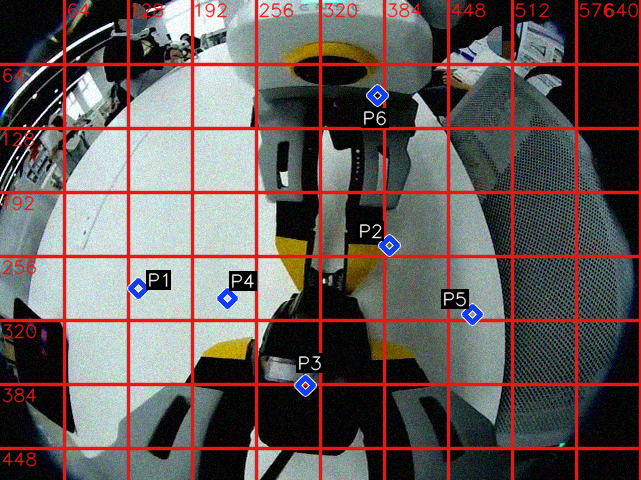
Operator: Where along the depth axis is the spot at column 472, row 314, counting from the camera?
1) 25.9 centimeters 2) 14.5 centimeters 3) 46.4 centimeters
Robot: 2
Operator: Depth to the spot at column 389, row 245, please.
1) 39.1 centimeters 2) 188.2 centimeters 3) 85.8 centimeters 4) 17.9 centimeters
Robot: 4
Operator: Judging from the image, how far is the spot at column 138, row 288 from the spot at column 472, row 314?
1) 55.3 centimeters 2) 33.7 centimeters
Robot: 2
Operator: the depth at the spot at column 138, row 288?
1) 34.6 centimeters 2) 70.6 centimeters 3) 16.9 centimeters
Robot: 3
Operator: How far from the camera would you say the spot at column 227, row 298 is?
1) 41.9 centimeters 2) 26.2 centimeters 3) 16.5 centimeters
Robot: 3
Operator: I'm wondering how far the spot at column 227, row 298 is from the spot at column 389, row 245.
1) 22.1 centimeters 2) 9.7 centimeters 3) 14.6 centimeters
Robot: 3
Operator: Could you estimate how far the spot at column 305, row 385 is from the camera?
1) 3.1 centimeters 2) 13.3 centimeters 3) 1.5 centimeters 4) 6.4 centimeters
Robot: 4
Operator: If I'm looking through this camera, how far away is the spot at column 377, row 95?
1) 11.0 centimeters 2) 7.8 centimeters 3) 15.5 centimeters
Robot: 2
